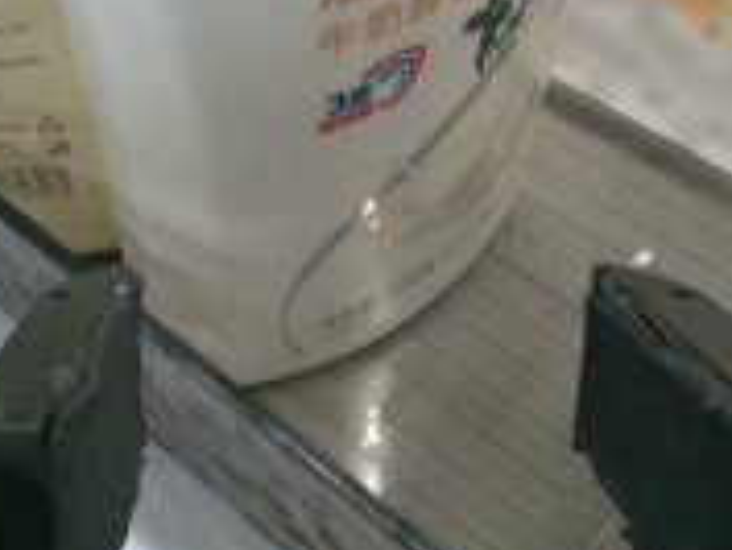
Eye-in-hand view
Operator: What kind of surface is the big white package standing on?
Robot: A shiny, grey-brown striped surface
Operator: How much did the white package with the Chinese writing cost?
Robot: Can't tell; no price is visible.
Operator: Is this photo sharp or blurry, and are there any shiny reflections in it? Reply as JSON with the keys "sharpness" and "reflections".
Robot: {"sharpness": "blurry", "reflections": true}
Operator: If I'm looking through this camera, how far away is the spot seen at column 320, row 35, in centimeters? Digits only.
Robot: 12.1
